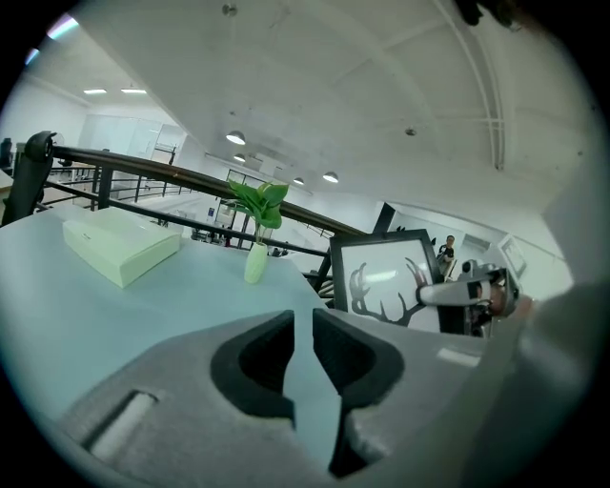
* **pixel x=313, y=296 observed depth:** 47.2 centimeters.
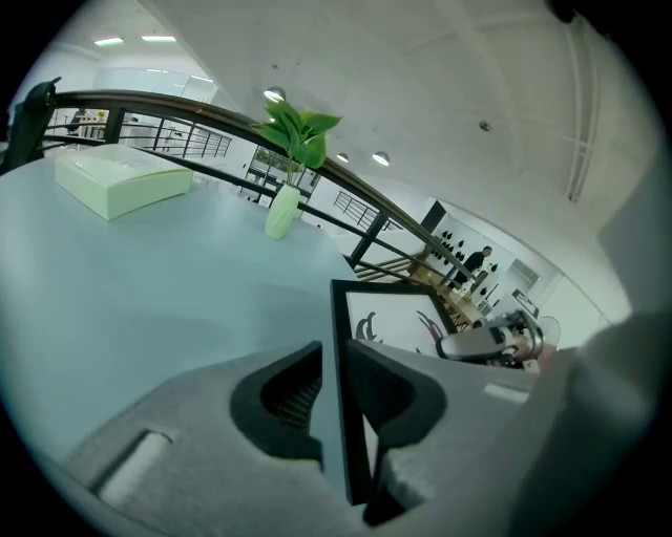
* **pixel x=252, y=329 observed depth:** 15.9 centimeters.
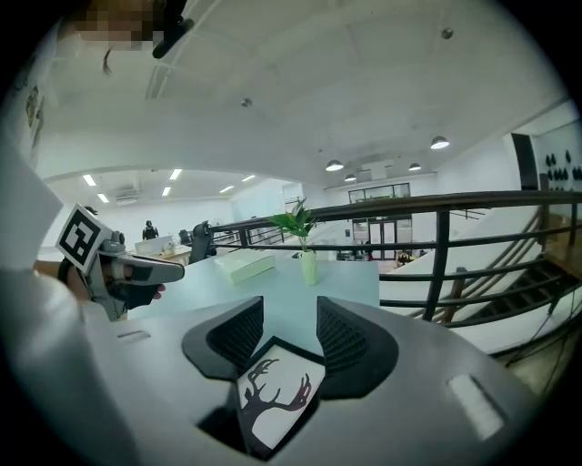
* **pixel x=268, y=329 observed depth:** 28.8 centimeters.
